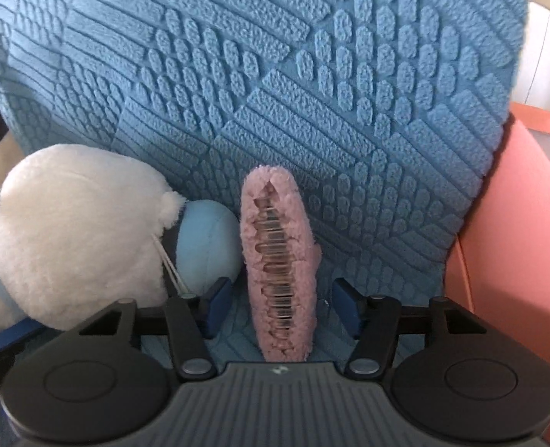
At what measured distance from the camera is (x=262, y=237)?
0.118 m

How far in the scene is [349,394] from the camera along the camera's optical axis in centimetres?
5.0

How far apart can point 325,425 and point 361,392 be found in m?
0.012

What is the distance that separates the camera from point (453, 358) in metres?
0.053

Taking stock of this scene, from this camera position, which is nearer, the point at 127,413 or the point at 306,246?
the point at 127,413

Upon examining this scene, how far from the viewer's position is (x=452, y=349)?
5.6 centimetres

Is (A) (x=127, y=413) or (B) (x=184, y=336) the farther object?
(B) (x=184, y=336)

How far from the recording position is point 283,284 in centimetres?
11.8

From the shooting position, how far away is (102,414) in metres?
0.040

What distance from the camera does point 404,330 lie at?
0.085 metres

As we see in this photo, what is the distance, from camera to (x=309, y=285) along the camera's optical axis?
4.66 inches

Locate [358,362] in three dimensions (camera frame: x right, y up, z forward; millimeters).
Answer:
(20, -33, 61)

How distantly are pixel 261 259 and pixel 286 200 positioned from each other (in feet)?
0.087

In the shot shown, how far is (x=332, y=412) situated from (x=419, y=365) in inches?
1.01

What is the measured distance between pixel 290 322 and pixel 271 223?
0.043 meters

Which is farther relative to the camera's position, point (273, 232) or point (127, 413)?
point (273, 232)

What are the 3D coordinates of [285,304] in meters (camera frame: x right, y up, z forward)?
(0.005, -0.034, 0.118)
